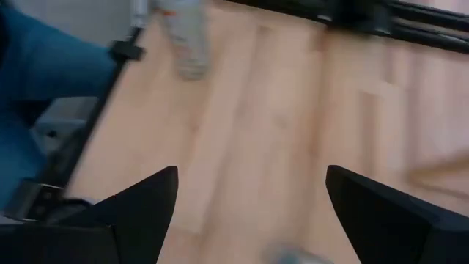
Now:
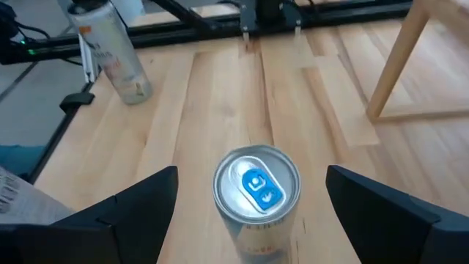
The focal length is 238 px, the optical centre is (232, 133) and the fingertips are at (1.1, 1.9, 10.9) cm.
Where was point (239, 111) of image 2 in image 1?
[291, 128]
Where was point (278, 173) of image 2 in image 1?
out of view
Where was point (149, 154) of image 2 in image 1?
[198, 152]
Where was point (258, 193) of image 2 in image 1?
out of view
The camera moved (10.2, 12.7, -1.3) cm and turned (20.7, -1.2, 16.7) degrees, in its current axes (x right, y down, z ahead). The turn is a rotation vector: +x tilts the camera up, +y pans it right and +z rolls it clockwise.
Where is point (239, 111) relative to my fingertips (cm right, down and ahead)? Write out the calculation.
In image 1: (291, 128)
Lens distortion: small
Without the rotation = (291, 128) rotated by (-20.7, 1.2, -16.7) degrees = (308, 197)
Disparity in y = 197 - 111 = 86 px
Pixels from centre = 197 - 133 = 64 px
Depth = (focal length × move down - pixels from centre × move ahead) / disparity = (238 × 12.7 - 64 × (-1.3)) / 86 = (3022.6 - (-83.2)) / 86 = 3105.8 / 86 = 36.1 cm
Right of the camera = (x - centre x) × depth / focal length = (239 - 232) × 36.1 / 238 = 1.1 cm
Down from the camera = (y - centre y) × depth / focal length = (111 - 133) × 36.1 / 238 = -3.3 cm
Offset = (right, down, depth) - fingertips = (1.1, -3.3, 36.1) - (1.1, 1.9, 10.9) = (0.0, -5.2, 25.2) cm
Would closing now pinch that exact spot? no
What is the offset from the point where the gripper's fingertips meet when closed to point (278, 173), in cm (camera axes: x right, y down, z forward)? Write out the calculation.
In image 1: out of view, so can't triangulate
Depth by eye ≈ 14.2 cm
Right of the camera = (x - centre x) × depth / focal length = (278 - 232) × 14.2 / 238 = 2.7 cm
Down from the camera = (y - centre y) × depth / focal length = (173 - 133) × 14.2 / 238 = 2.4 cm
Offset = (right, down, depth) - fingertips = (2.7, 2.4, 14.2) - (1.1, 1.9, 10.9) = (1.6, 0.5, 3.3) cm
Would closing now pinch that exact spot? no
